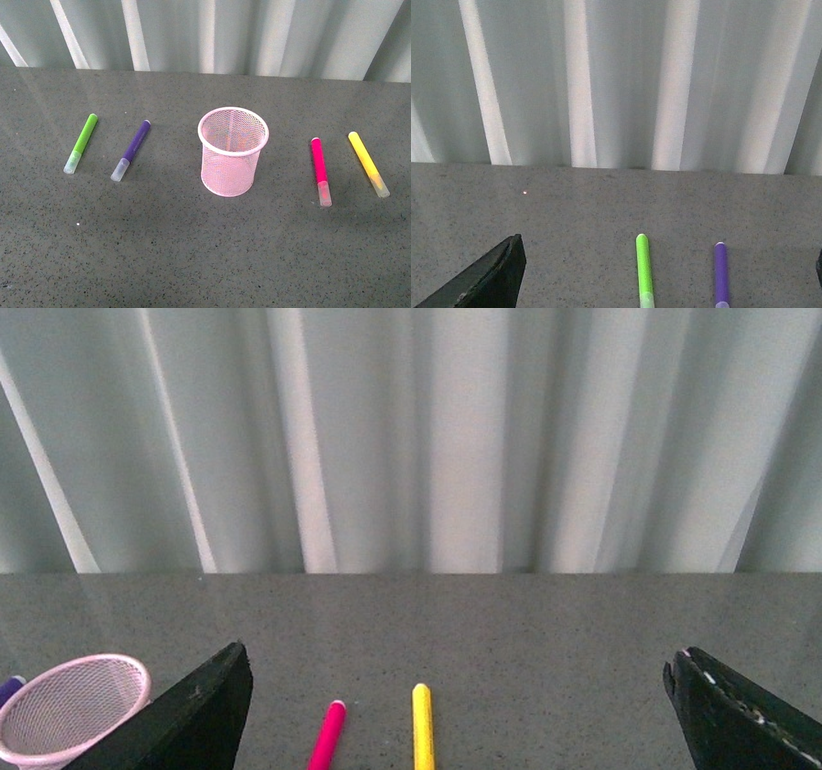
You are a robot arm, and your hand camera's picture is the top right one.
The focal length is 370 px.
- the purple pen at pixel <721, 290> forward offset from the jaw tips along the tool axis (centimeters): 22.2
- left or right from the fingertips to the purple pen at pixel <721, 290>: right
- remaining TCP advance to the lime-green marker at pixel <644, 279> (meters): 0.233
